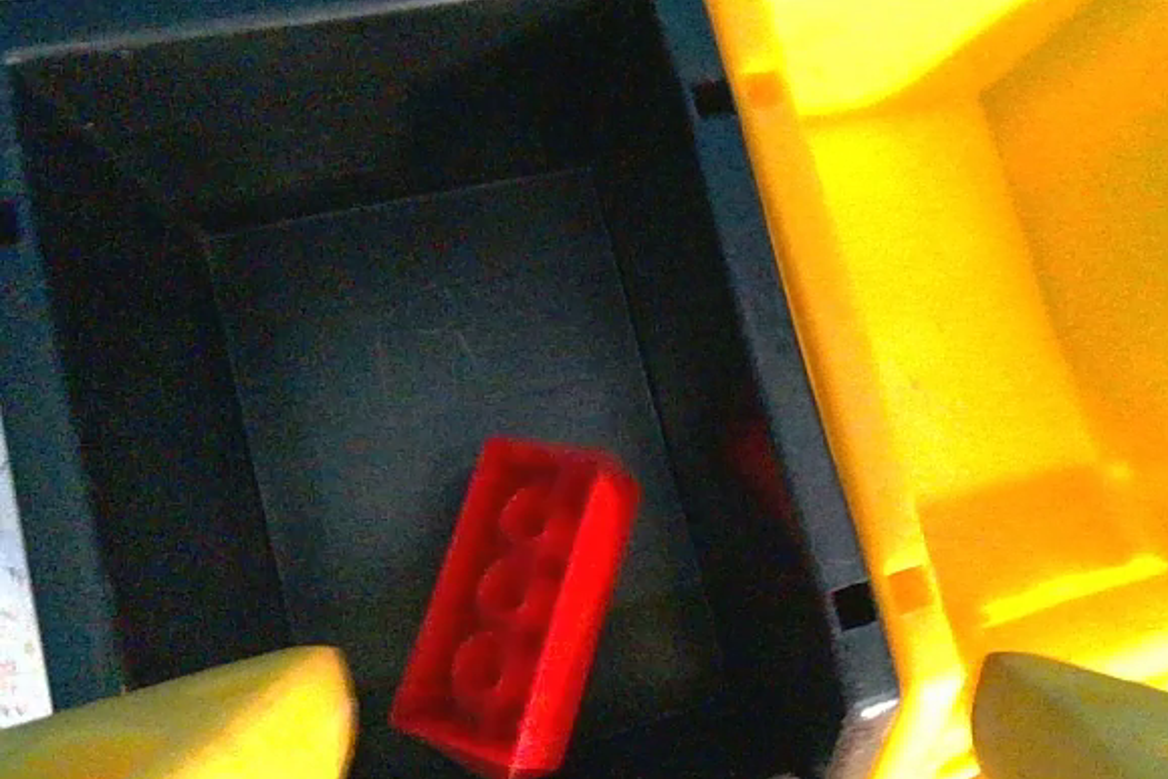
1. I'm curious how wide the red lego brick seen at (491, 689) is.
about 35 millimeters
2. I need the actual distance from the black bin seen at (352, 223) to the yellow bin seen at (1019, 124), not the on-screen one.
about 184 millimeters
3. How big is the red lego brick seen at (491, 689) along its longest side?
about 65 millimeters
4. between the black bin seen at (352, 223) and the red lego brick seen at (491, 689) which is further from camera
the black bin
